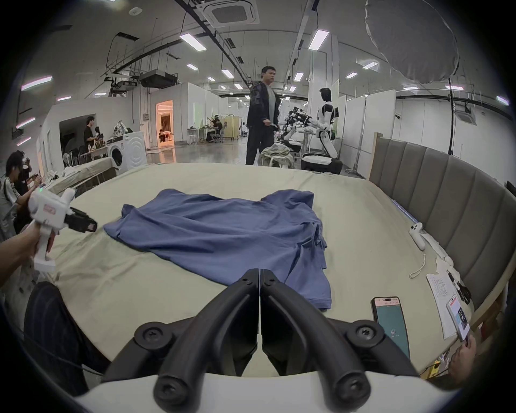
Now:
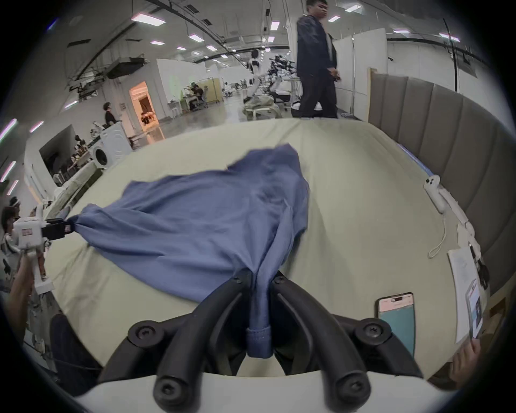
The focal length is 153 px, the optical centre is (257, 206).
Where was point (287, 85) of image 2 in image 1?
[300, 136]
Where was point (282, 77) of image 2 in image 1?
[297, 128]
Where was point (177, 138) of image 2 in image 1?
[203, 165]
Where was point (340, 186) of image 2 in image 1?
[343, 226]
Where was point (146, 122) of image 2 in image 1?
[162, 139]
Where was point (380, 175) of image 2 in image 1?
[374, 222]
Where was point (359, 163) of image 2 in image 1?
[358, 212]
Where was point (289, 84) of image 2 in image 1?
[301, 136]
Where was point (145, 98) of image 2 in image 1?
[167, 116]
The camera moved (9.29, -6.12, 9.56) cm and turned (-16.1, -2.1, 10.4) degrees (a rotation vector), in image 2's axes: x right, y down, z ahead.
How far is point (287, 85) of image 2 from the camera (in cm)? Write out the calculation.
In image 1: (300, 136)
Lens distortion: too large to triangulate
Estimated depth: about 368.2 cm
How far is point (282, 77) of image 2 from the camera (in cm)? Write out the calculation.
In image 1: (297, 128)
Lens distortion: too large to triangulate
Estimated depth: about 333.6 cm
